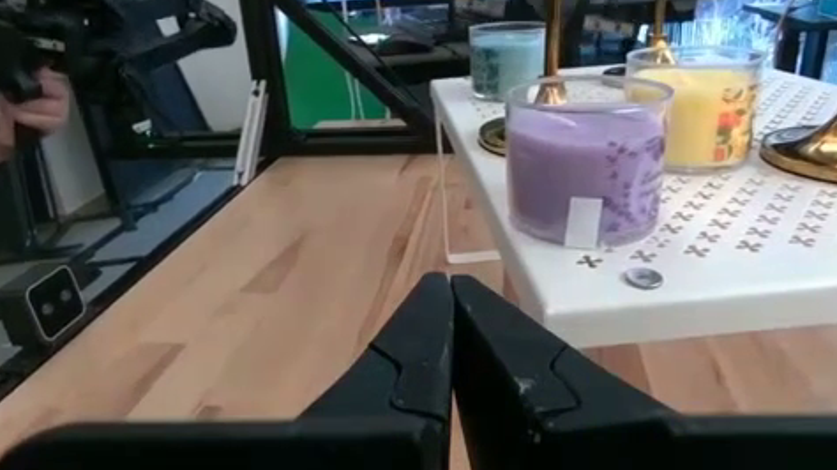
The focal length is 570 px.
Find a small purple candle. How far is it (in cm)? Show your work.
Position in the image: (587, 142)
Opposite edges: (508, 154), (661, 169)
Span in the image = √((661 − 508)² + (169 − 154)²) = 154 px
True span ≈ 4.6 cm
Distance from the camera = focal length × true span / span in the image = 570 × 4.6 / 154 = 17.0 cm
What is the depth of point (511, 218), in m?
0.198
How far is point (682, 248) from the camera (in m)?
0.171
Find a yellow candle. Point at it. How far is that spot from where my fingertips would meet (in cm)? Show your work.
Where the fingertips would meet: pixel (458, 294), depth ≈ 10.9 cm
Yellow candle: pixel (716, 90), depth ≈ 21.3 cm
Ahead = object depth − fingertip depth = 21.3 − 10.9 = 10.4 cm
Right of the fingertips ≈ 10.7 cm
Down from the fingertips ≈ -5.8 cm
Total distance = √(ahead² + right² + down²) = √(10.4² + 10.7² + (-5.8)²) = 16.0 cm
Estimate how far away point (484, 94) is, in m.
0.363
